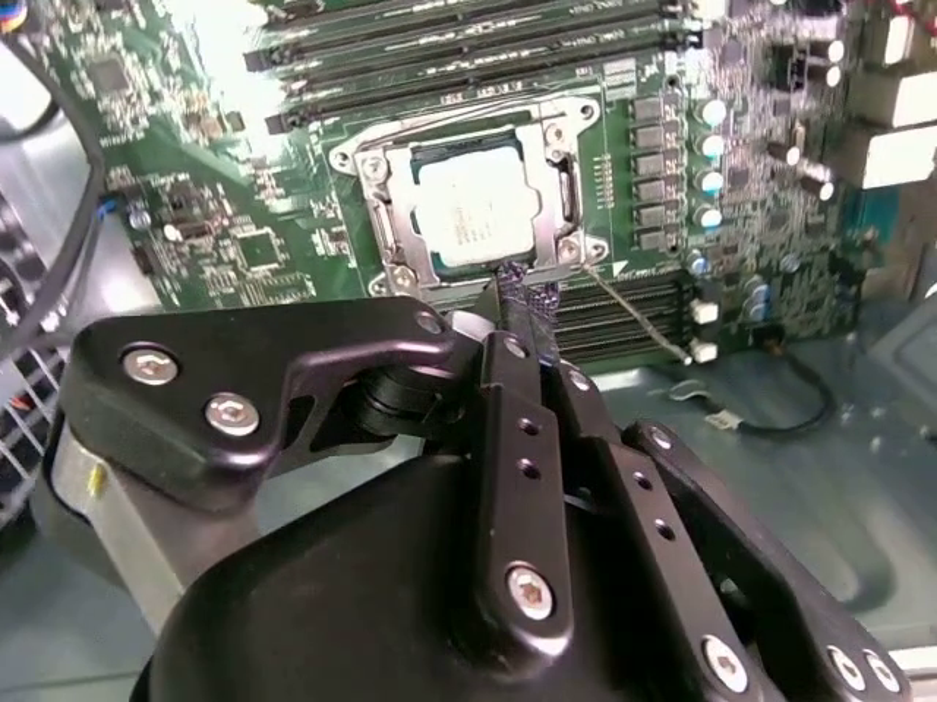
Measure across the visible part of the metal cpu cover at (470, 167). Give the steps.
Real span ≈ 6.0 cm
Opposite edges: (459, 107), (489, 262)
Apparent span = √((489 − 459)² + (262 − 107)²) = 158 px
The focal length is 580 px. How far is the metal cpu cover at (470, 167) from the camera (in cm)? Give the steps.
Depth = focal length × real span ÷ apparent span = 580 × 6.0 ÷ 158 = 22.0 cm
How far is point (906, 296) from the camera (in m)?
0.225
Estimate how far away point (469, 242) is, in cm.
23.2
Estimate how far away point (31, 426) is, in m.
0.250
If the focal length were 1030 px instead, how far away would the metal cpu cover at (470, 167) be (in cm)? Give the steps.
Depth = focal length × real span ÷ apparent span = 1030 × 6.0 ÷ 158 = 39.1 cm
